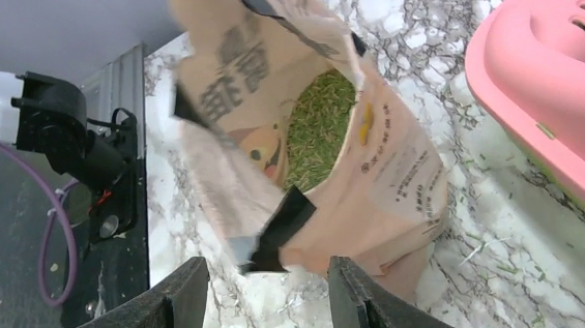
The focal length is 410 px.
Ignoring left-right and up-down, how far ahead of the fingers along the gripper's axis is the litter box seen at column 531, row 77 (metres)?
0.126 m
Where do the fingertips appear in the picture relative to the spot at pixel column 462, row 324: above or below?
Above
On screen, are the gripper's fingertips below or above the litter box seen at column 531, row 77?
Below
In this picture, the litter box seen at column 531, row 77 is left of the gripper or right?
Right
